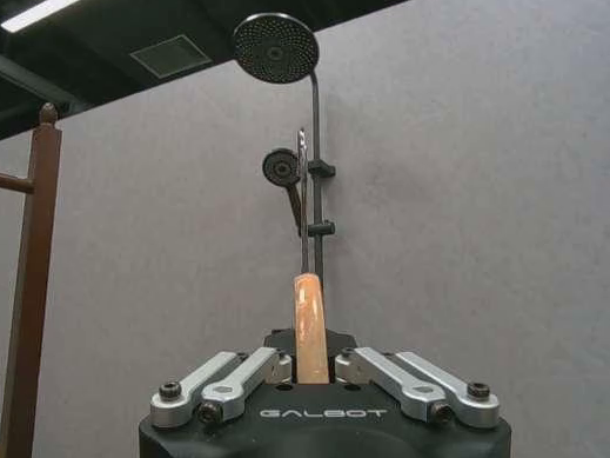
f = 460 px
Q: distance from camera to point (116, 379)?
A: 164.5 centimetres
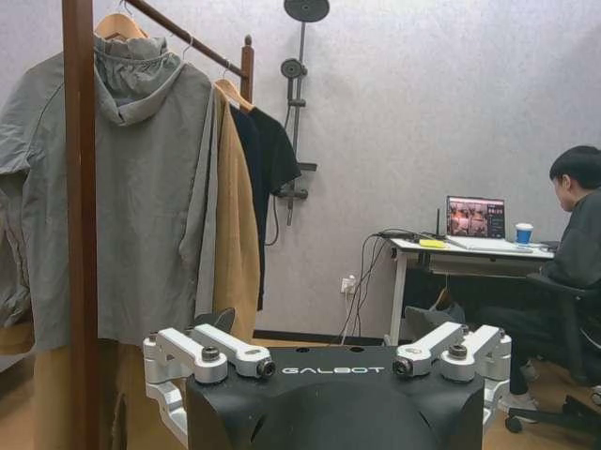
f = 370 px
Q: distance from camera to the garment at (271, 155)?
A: 114.2 centimetres
